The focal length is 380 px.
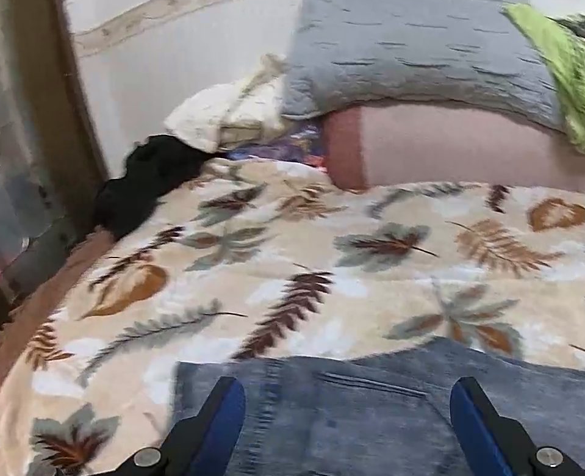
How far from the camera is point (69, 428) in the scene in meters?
0.343

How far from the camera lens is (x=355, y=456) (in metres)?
0.251

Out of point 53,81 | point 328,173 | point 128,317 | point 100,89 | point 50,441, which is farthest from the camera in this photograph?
point 100,89

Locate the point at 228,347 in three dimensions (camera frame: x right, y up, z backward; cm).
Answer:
(-7.7, -12.6, -42.2)

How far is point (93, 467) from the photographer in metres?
0.297

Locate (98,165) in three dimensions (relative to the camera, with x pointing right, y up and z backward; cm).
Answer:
(-71.1, 28.1, -122.3)

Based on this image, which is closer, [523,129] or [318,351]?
[318,351]

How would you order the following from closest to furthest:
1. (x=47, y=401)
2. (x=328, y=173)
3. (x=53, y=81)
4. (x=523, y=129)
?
(x=47, y=401) → (x=523, y=129) → (x=328, y=173) → (x=53, y=81)

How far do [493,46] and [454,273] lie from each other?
0.491m

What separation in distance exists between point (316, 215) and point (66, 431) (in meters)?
0.537

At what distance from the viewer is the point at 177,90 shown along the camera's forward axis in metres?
1.117

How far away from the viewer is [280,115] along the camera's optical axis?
0.789m

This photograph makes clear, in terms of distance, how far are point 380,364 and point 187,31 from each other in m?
1.102

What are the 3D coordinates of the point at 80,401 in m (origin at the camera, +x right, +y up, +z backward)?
(-0.268, -0.187, -0.375)

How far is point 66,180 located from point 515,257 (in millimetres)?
1290

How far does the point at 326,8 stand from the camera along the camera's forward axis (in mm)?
757

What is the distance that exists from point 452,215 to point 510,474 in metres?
0.600

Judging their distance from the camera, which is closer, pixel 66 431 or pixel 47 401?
pixel 66 431

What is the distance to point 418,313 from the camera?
0.421 m

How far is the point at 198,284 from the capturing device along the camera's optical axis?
541mm

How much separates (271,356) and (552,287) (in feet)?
1.226

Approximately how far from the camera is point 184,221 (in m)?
0.741

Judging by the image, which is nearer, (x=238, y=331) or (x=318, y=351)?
(x=318, y=351)
